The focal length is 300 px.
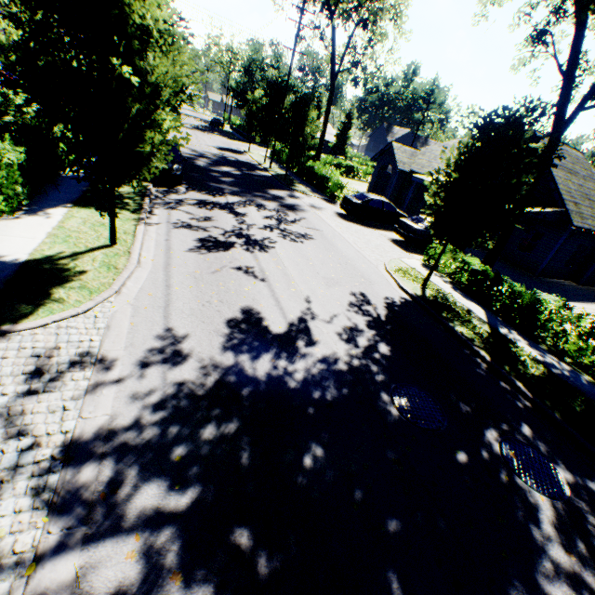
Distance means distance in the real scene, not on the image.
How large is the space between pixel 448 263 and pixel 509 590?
12.1m

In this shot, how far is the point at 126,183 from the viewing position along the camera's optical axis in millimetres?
12875

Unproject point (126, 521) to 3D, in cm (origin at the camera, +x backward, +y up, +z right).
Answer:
(-320, -241, -184)

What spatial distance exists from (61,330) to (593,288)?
2920 centimetres

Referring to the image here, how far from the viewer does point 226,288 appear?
7836 millimetres

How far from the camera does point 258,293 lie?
8.08 m

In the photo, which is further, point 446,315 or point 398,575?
point 446,315

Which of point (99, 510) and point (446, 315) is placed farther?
point (446, 315)

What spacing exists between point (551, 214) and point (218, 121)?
55497mm

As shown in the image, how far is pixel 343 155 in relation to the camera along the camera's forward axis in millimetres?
56812

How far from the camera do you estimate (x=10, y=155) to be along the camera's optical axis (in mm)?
7582

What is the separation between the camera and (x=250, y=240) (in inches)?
444

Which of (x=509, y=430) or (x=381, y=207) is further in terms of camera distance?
(x=381, y=207)

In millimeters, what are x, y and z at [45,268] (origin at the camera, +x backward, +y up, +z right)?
(-6414, 631, -5442)

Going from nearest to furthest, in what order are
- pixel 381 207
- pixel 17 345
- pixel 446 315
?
pixel 17 345 → pixel 446 315 → pixel 381 207

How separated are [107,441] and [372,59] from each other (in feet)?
132

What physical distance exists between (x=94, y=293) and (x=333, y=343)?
524 cm

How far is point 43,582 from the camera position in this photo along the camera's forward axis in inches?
105

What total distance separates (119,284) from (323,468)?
18.6 ft

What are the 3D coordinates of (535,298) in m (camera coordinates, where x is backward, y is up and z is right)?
(-10.38, -0.05, 8.29)

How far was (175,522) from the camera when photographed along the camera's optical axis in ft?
10.9

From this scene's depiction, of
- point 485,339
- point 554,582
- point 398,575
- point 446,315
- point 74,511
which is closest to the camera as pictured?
point 74,511

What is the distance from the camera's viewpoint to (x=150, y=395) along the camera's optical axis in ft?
14.9
